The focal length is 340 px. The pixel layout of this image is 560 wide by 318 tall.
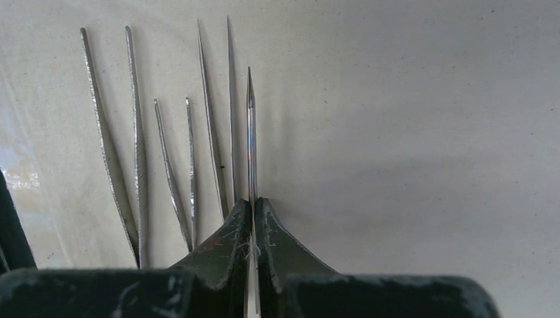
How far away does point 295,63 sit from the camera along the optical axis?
13.6cm

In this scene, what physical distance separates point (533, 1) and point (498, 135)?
0.165ft

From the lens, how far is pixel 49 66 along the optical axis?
14.1 cm

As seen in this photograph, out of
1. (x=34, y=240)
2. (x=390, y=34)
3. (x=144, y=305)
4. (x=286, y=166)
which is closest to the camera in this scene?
(x=144, y=305)

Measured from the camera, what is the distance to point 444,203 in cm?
15.3

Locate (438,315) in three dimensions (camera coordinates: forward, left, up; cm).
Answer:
(3.2, -1.5, -1.5)

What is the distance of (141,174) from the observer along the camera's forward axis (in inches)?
6.05

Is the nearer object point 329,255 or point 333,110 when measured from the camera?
point 333,110

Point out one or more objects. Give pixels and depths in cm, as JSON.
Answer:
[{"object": "slim steel instrument", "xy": [250, 126], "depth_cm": 14.6}, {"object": "cream cloth sheet", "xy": [438, 87], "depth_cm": 13.6}]

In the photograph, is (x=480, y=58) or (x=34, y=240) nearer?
(x=480, y=58)

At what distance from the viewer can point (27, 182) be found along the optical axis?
0.163 meters

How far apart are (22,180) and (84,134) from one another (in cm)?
4.8

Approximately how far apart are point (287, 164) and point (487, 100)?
0.279 ft

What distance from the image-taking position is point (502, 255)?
0.160 m

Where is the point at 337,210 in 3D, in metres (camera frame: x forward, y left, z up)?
(0.157, -0.027, -0.024)

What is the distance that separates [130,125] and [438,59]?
0.436ft

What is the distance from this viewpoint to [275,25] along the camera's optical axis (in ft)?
0.432

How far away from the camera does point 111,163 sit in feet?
0.499
